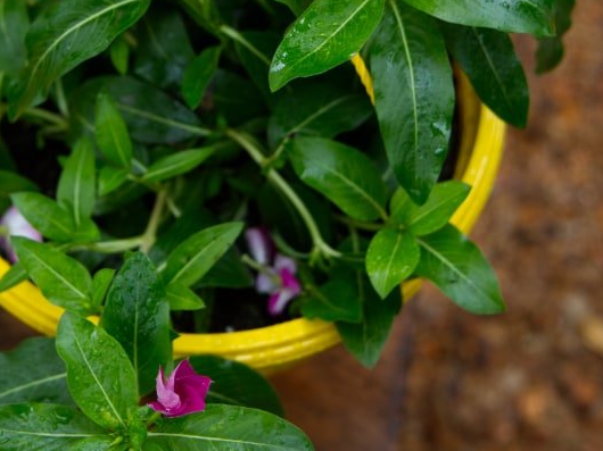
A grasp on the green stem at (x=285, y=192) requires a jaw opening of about 0.5 centimetres.
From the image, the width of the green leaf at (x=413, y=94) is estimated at 2.5 centimetres.
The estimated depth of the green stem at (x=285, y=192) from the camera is 64.4 centimetres.
